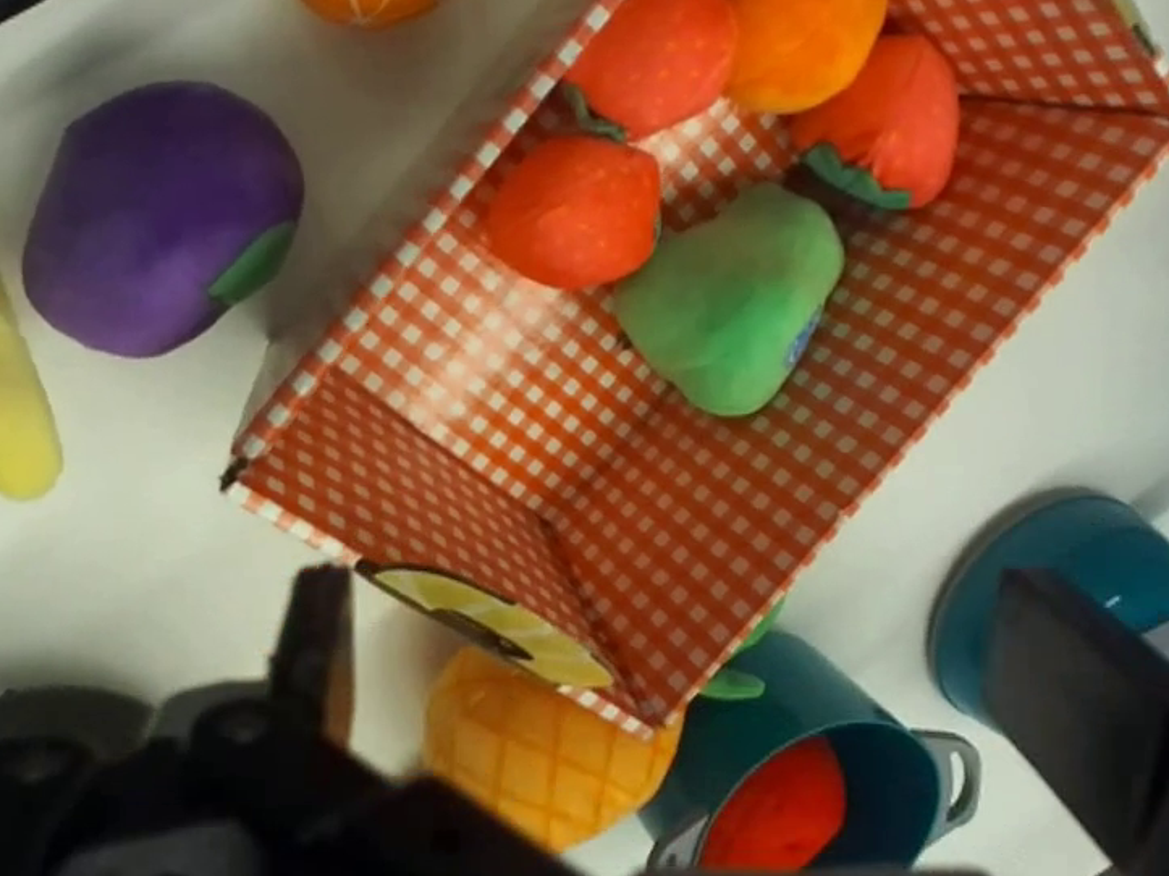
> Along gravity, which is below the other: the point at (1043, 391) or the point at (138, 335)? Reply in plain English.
The point at (1043, 391) is lower.
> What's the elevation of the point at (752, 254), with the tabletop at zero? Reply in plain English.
Its height is 5.6 centimetres.
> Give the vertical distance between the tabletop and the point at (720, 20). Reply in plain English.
Its height is 5.6 centimetres.
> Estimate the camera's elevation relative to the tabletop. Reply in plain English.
It's 38.1 centimetres up.
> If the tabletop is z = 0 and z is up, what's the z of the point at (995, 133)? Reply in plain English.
It's 5.0 centimetres up.
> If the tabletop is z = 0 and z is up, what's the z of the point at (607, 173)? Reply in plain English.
Its height is 5.1 centimetres.
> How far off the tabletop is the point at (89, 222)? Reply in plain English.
Its height is 5.4 centimetres.
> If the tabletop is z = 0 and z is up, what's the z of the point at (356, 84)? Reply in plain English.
It's 0.0 centimetres up.
